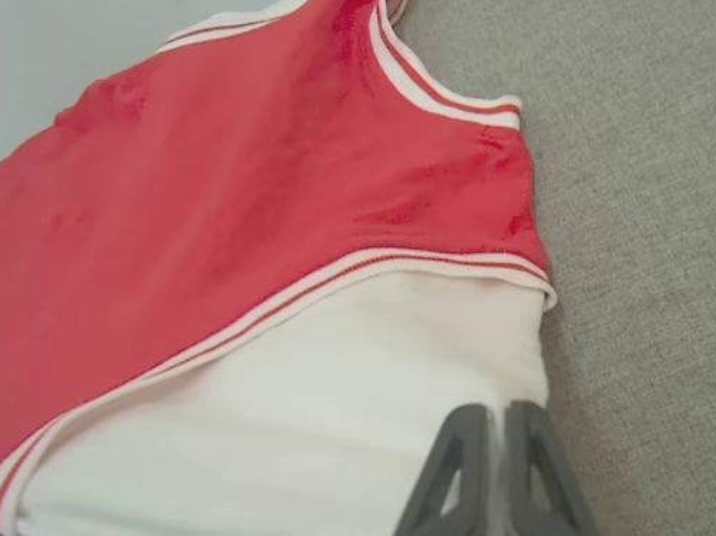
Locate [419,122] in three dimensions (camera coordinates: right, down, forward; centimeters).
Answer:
(2.3, -5.1, 26.3)

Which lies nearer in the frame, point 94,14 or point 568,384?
point 568,384

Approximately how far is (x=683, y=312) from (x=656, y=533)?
0.061 metres

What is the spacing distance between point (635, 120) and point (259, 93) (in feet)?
0.475

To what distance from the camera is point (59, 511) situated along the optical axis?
0.583 feet

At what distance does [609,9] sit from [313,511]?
0.221 m

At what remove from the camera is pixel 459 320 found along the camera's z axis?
0.592 ft

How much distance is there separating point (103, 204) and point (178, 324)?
116 millimetres

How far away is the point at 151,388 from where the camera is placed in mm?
196

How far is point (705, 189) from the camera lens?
0.194 meters

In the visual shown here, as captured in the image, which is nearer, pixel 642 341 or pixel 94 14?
pixel 642 341

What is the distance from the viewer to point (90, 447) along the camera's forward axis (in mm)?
186

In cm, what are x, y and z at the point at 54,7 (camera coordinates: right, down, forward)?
(-22.4, -19.3, 63.5)

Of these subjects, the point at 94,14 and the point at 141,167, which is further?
the point at 94,14

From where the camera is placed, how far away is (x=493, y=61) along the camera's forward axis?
0.285 meters

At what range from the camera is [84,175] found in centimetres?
35.6

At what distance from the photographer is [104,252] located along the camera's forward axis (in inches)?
11.35

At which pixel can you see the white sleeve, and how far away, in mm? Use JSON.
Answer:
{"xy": [278, 523], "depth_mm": 154}
